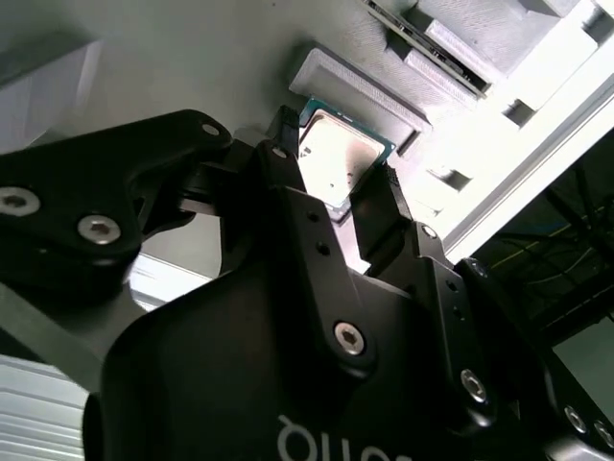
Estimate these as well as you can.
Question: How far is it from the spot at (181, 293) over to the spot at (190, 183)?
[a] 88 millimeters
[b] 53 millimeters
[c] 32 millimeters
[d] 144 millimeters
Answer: [d]

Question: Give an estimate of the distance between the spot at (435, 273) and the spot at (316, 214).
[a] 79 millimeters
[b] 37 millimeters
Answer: [b]

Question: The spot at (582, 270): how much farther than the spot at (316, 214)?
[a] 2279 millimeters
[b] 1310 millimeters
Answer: [b]

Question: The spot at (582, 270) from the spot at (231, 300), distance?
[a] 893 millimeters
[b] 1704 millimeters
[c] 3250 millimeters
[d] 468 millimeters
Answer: [b]

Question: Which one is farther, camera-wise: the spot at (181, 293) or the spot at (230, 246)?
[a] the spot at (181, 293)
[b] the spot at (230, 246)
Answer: [a]

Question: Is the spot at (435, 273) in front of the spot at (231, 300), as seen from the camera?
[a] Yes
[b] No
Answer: [b]

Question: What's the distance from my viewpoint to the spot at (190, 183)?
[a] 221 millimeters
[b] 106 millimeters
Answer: [b]

